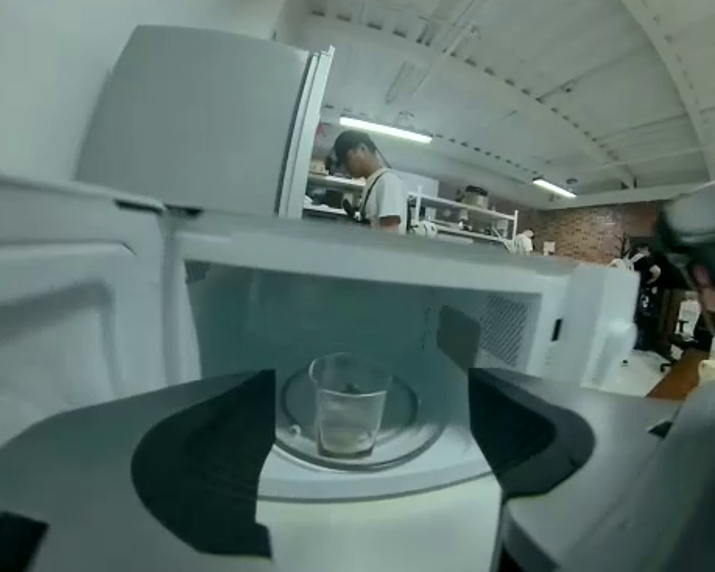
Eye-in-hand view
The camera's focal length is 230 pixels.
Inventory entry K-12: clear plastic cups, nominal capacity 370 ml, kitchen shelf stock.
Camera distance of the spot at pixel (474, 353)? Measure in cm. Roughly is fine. 27 cm
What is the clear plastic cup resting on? The round turntable plate
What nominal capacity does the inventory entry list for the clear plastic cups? The entry lists a nominal capacity of 370 ml.
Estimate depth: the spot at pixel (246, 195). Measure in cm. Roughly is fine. 46 cm
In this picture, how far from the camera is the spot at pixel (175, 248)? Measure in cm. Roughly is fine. 12 cm
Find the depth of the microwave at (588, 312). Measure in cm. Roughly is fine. 16 cm
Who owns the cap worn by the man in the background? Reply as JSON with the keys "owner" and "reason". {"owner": null, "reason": "The photo can't show who owns the cap."}
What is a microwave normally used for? It is normally used for heating or cooking food and drinks.
